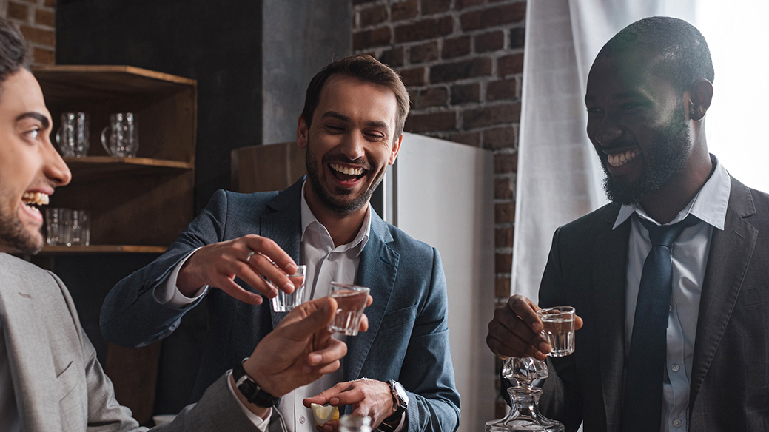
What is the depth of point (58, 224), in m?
3.221
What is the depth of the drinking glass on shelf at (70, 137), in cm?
318.9
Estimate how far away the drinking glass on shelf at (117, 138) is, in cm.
322.5
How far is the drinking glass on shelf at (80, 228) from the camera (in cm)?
327.1
